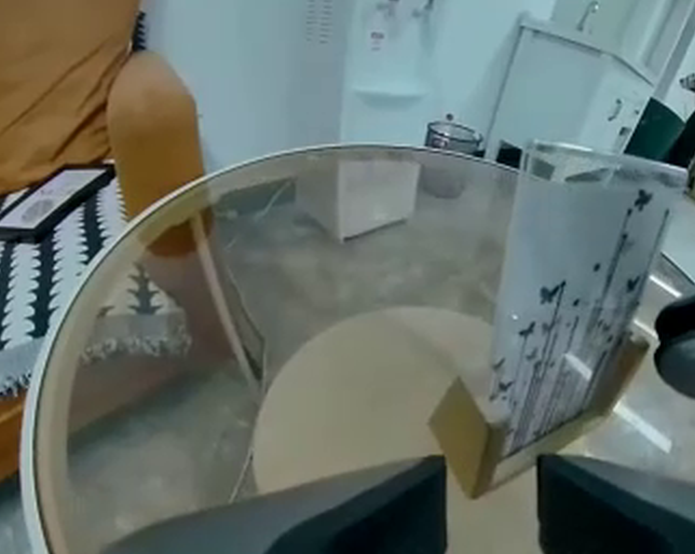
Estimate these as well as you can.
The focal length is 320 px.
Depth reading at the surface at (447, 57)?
1108 mm
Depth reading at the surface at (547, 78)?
1119 mm
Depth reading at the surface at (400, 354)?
482 mm
